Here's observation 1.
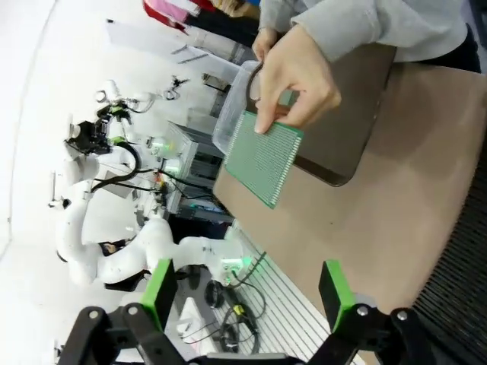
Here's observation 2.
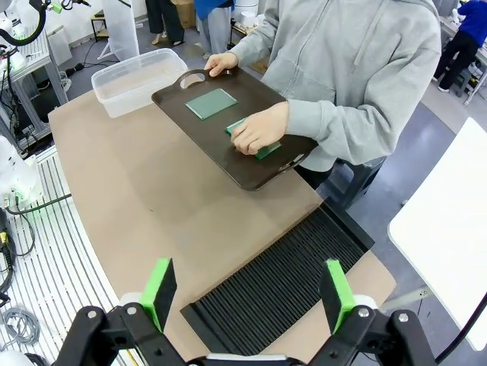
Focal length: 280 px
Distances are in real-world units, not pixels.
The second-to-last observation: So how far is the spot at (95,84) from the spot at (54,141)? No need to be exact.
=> Approx. 77 centimetres.
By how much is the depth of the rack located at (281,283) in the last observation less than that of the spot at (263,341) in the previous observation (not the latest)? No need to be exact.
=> 28 centimetres.
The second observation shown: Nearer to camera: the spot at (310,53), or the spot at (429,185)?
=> The spot at (310,53).
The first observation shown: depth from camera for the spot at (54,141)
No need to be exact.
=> Approx. 247 centimetres.
